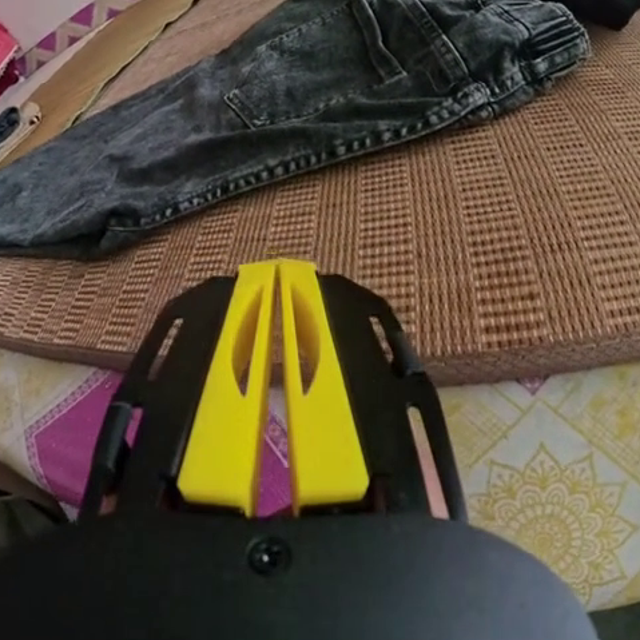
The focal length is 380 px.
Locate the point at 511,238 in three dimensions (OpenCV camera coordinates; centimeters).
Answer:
(14.1, -5.6, 25.8)

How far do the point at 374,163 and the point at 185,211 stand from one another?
194mm

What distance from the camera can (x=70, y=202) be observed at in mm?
460

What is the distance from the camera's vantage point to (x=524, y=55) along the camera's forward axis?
0.945 feet

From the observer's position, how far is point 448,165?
1.003 ft

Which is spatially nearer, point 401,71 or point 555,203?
point 555,203

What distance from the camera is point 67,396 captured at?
1.027 feet

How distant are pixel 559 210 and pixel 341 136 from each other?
0.655 ft

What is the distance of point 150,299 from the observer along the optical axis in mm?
332

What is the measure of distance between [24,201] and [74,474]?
541mm

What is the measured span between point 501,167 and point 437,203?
0.068m

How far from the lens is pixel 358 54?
0.395m

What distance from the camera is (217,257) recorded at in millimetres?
333

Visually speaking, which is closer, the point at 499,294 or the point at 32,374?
the point at 499,294

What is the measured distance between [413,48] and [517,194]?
217mm

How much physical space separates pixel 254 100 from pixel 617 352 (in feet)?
1.469

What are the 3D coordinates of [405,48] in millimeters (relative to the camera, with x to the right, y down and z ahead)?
(103, -298, 355)

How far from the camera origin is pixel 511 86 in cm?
29.6

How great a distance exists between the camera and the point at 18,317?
0.390m

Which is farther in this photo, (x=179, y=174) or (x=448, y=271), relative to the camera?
(x=179, y=174)

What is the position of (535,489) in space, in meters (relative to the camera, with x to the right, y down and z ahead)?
(0.123, 0.099, 0.192)
